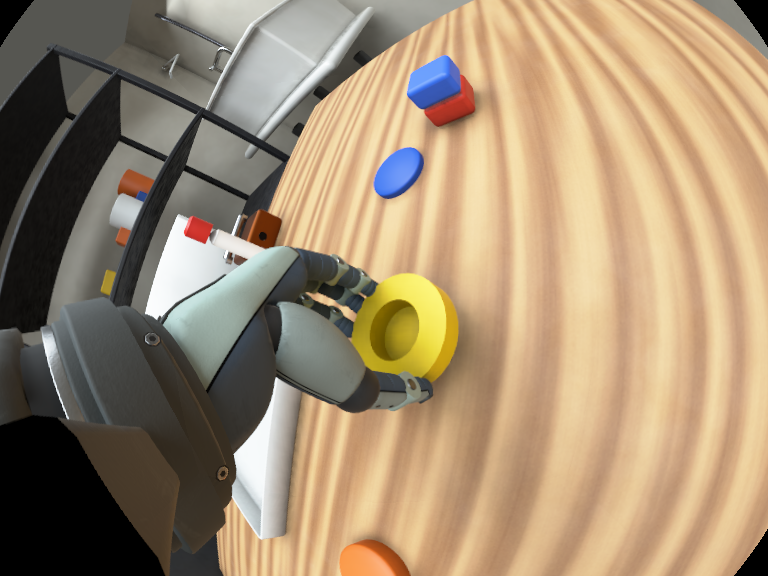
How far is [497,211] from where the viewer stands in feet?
0.59

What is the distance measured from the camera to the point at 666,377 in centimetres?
7.8

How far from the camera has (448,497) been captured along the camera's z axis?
136mm

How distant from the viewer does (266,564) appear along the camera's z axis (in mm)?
227

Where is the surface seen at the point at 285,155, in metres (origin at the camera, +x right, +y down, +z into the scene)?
(-0.523, -0.703, 1.270)

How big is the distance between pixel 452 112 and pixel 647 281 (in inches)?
8.87

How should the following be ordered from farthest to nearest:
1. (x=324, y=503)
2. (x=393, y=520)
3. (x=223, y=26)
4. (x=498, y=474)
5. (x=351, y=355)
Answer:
1. (x=223, y=26)
2. (x=324, y=503)
3. (x=393, y=520)
4. (x=498, y=474)
5. (x=351, y=355)

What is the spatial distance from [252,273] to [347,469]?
198mm

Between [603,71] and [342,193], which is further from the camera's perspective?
[342,193]

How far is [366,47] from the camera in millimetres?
1417

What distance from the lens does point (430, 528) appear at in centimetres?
13.3

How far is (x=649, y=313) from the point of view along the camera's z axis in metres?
0.09

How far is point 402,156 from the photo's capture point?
0.26m

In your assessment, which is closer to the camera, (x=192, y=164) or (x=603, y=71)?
(x=603, y=71)

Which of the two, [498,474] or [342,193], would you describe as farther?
[342,193]

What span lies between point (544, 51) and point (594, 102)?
0.375 ft

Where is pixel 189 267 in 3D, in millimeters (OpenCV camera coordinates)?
(-693, -73, 802)

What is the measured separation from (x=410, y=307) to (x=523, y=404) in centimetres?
9.0

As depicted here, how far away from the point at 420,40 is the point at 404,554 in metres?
0.73

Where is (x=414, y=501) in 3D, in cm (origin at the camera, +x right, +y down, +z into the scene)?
(2.1, 14.9, 14.9)

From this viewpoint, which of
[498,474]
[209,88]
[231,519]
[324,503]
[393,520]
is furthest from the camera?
[209,88]

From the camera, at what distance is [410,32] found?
125.7 centimetres

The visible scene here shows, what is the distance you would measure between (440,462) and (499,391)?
61mm
